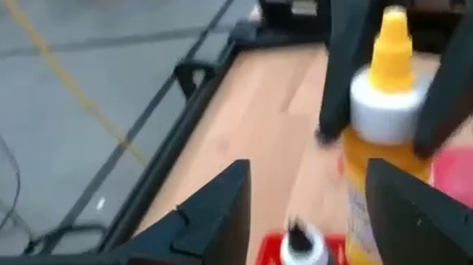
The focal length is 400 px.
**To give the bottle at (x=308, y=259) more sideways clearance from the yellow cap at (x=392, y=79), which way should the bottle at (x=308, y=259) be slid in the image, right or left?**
left

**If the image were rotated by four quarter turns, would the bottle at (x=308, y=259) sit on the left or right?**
right

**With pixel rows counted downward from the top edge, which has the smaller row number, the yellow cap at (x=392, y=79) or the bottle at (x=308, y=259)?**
the yellow cap

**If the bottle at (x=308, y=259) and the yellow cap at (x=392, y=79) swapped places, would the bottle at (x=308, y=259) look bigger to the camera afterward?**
yes

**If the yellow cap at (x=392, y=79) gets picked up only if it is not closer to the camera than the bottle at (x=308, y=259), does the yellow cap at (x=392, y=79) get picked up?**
no

